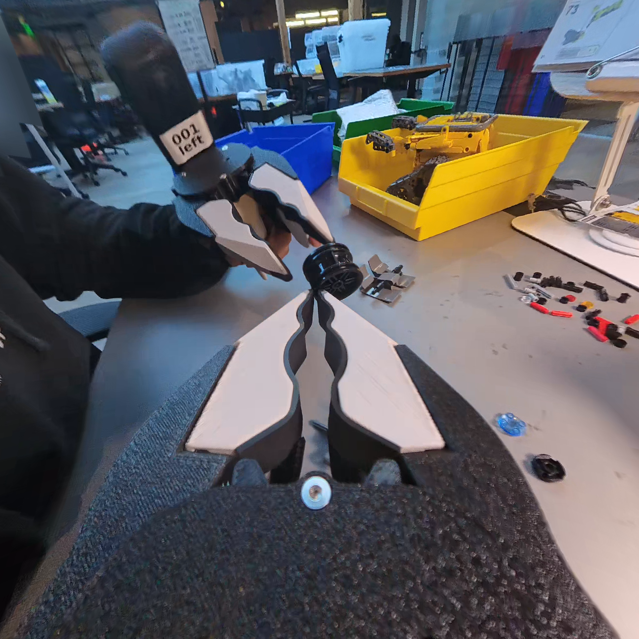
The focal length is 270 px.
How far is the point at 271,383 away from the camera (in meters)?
0.080

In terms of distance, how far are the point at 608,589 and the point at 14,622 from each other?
0.304 metres

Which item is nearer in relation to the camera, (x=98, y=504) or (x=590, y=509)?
(x=98, y=504)

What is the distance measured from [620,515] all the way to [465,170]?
344mm

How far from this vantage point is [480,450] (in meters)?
0.063

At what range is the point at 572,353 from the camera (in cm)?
22.9

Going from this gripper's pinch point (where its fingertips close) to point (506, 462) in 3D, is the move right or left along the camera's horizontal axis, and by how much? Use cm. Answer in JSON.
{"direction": "right", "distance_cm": 4.2}

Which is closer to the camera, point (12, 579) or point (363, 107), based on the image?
point (12, 579)

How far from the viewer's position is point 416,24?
15.196 ft

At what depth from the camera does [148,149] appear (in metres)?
4.543

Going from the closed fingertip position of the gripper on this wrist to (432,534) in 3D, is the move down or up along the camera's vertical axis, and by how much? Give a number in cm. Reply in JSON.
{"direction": "down", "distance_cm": 5.1}

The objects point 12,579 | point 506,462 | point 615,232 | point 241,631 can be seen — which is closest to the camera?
point 241,631

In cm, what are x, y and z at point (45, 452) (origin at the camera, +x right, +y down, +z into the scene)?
(-17.6, 8.5, 17.2)

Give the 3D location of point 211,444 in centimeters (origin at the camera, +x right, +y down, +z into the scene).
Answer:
(-2.6, 3.0, 6.4)

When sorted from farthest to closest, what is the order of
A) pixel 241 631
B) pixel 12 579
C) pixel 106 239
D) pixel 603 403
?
pixel 106 239 > pixel 603 403 > pixel 12 579 > pixel 241 631

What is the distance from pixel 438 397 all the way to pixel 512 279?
11.70 inches

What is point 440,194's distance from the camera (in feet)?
1.112

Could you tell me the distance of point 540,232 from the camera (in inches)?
14.29

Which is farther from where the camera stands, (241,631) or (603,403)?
(603,403)

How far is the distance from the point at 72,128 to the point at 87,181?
588mm

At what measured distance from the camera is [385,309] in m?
0.292

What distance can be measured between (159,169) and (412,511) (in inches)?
184.25

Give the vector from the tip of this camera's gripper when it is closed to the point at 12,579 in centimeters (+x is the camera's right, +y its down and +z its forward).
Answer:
(-17.5, 16.3, 0.0)

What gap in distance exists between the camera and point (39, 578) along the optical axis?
0.504 ft

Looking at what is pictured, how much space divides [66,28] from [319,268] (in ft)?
25.349

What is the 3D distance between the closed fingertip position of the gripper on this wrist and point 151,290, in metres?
0.281

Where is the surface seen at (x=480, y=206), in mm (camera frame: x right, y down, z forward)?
(237, -167, 395)
